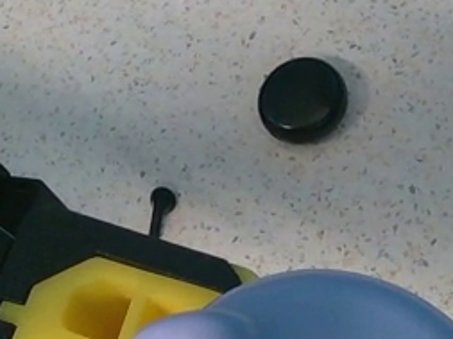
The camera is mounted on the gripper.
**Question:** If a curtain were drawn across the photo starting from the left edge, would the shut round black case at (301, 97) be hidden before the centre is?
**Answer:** No

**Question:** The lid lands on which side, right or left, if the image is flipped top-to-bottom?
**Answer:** Right

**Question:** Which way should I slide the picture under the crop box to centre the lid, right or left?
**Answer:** Left

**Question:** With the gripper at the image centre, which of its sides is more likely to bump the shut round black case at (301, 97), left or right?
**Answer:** Right

